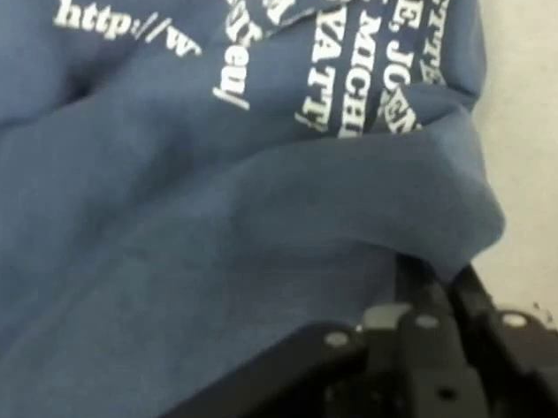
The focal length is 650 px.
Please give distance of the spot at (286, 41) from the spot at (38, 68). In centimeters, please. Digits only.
8.6
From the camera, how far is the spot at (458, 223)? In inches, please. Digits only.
6.1
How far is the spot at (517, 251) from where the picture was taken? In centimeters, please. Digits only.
28.3
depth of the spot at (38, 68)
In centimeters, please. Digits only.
22.6
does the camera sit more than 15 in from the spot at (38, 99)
no
